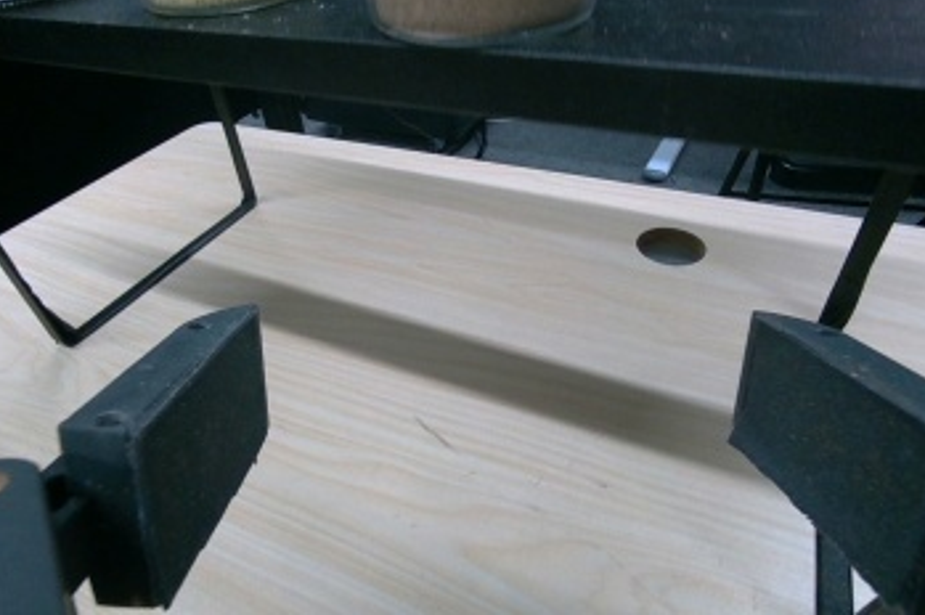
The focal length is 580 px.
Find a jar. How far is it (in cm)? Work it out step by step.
Pixel: (425, 11)
Opposite edges: (372, 11), (589, 11)
Size in pixels = 589 - 372 = 217 px
True size ~ 5.3 cm
Depth = focal length * true size / size in pixels = 580 * 5.3 / 217 = 14.2 cm
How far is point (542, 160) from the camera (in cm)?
187.0
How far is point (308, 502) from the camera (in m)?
0.290
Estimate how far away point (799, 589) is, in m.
0.242
